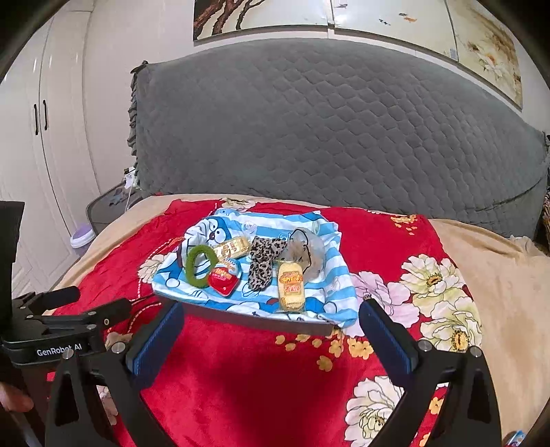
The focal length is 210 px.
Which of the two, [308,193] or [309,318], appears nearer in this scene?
[309,318]

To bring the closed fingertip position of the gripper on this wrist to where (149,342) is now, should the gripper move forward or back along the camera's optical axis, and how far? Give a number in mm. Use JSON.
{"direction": "back", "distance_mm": 60}

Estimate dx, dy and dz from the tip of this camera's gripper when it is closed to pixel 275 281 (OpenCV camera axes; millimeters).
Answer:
(3, 37, 247)

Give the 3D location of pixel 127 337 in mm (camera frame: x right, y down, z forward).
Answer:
(-247, 164, 265)

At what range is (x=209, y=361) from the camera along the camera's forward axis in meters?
0.253

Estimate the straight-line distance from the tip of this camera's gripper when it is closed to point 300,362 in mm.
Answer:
178

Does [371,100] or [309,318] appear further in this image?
[371,100]

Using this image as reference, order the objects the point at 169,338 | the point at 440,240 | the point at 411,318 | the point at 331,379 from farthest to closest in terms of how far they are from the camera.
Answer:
the point at 440,240, the point at 411,318, the point at 331,379, the point at 169,338

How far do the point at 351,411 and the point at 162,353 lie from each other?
0.758ft

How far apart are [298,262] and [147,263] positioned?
1.046ft

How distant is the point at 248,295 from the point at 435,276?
1.191ft

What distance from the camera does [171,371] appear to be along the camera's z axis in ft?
0.766

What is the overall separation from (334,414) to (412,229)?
1.500ft

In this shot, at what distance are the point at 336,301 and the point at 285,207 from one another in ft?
1.220

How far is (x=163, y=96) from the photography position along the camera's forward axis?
588mm

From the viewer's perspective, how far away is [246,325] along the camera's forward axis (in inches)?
11.82

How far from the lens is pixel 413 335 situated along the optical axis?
0.242 m

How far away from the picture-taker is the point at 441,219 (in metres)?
0.577

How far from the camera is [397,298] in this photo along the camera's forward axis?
309 millimetres

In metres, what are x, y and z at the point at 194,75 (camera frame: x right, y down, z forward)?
(-0.280, -0.585, 0.543)

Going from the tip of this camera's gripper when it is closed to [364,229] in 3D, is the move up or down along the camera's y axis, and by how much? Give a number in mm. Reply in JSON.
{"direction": "up", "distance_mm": 63}

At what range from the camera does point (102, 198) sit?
888mm

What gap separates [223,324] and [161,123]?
0.754 m

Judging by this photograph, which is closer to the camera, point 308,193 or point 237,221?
point 237,221

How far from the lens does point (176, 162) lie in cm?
70.1

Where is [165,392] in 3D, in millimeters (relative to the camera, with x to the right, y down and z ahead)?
(-147, 209, 205)

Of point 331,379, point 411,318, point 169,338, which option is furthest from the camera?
point 411,318
